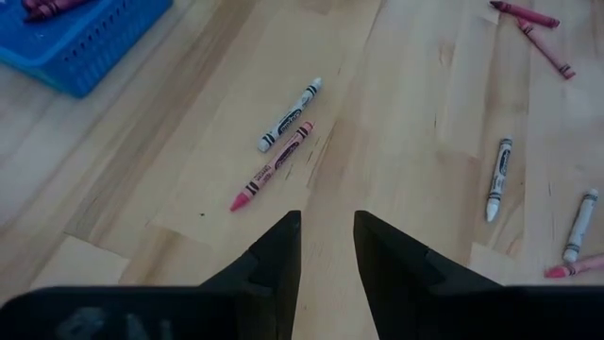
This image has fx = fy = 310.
Between the spot at pixel 106,137 and the spot at pixel 559,96, the one more in the foreground is the spot at pixel 106,137.
From the viewpoint of this photo, the spot at pixel 515,139 is 297 mm away.
Seen from the camera, of the spot at pixel 423,29 and the spot at pixel 126,55 the further one is the spot at pixel 423,29.
